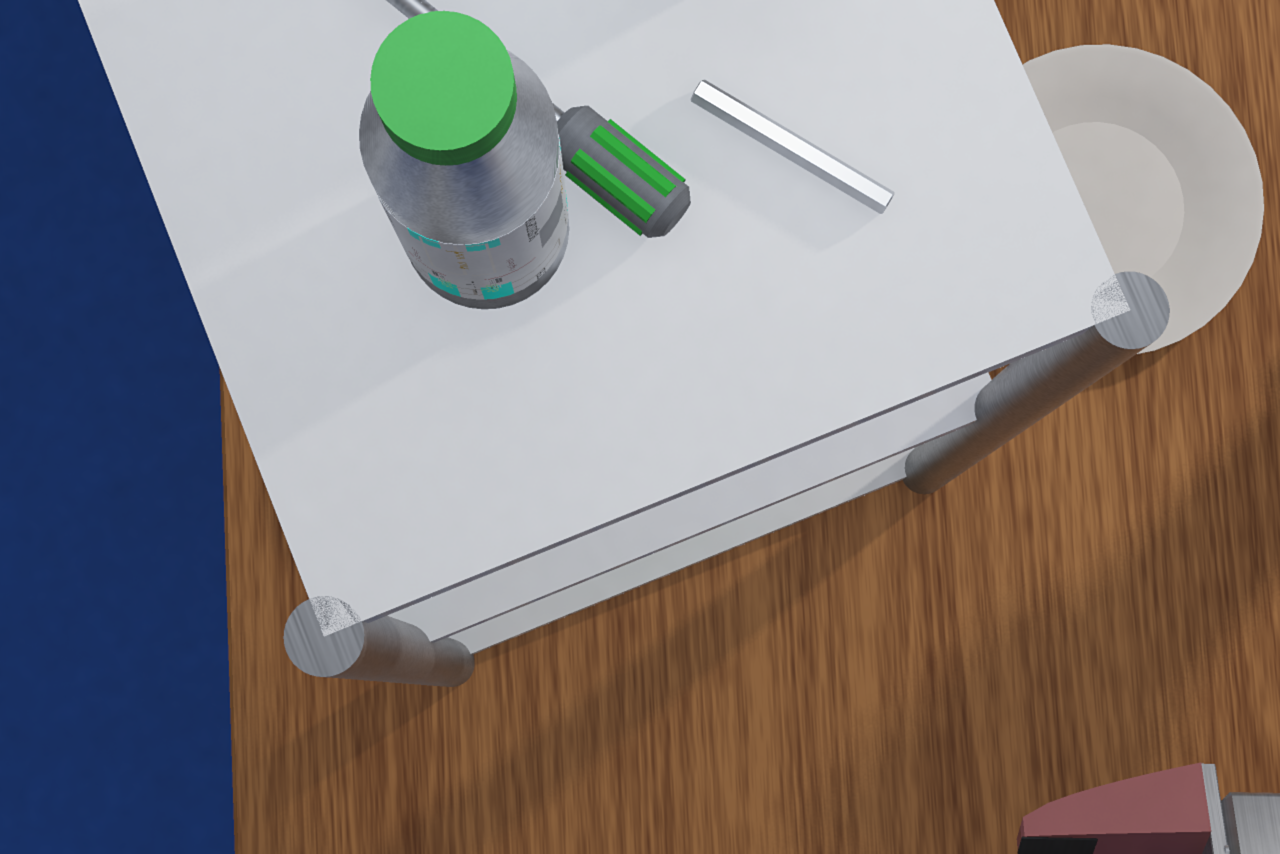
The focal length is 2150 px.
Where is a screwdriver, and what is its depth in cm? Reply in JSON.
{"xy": [610, 164], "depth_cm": 57.1}
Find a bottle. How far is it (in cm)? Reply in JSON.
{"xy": [466, 160], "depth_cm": 45.7}
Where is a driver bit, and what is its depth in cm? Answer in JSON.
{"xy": [792, 146], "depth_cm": 58.4}
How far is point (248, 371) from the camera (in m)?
0.582
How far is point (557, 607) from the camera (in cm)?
97.2
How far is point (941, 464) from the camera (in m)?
0.892
